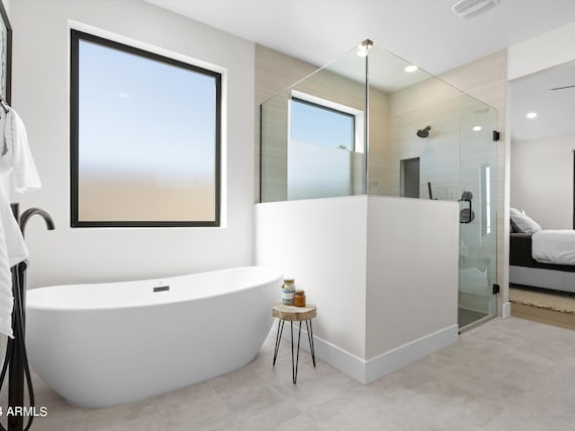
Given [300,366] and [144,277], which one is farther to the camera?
[144,277]

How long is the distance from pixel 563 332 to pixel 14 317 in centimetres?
377

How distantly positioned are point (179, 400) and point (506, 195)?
127 inches

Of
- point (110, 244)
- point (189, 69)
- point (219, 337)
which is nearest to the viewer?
point (219, 337)

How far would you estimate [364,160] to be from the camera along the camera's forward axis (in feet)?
6.55

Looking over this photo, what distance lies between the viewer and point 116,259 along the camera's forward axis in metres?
2.42

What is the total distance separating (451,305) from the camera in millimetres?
2518

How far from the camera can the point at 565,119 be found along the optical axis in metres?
5.08

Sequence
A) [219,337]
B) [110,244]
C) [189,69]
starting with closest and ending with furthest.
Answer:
[219,337] < [110,244] < [189,69]

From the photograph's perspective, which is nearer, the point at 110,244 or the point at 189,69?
the point at 110,244

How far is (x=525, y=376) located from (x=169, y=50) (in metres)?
3.44

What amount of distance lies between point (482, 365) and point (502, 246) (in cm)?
144

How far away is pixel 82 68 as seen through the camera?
2.43 metres

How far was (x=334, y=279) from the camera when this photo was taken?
7.06 ft

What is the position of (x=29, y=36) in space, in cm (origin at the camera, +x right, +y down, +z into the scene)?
(-164, -114, 213)

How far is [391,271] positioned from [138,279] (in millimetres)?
1845

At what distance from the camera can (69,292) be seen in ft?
6.81

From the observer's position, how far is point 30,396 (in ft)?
4.39

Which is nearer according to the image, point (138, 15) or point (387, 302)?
point (387, 302)

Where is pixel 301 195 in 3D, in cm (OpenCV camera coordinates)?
(11, -16, 251)

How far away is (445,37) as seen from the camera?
2851 millimetres

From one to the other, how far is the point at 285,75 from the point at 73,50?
1758 millimetres

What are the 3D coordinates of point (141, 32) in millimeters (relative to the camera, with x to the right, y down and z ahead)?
(-1114, -1405, 2537)
